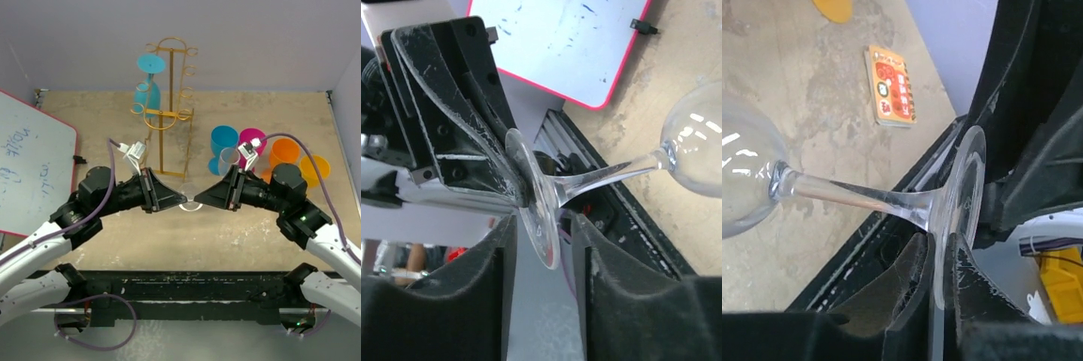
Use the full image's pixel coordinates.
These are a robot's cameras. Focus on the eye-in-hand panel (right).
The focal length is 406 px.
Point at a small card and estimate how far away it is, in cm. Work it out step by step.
Pixel: (889, 85)
Opposite edges: (883, 48), (897, 125)
Apparent size = sqrt((897 - 883)^2 + (125 - 48)^2) = 78 px
True size: about 11.2 cm
Depth = focal length * true size / apparent size = 406 * 11.2 / 78 = 58.3 cm
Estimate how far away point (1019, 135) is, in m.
0.215
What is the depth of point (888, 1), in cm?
63.2
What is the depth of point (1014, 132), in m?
0.211
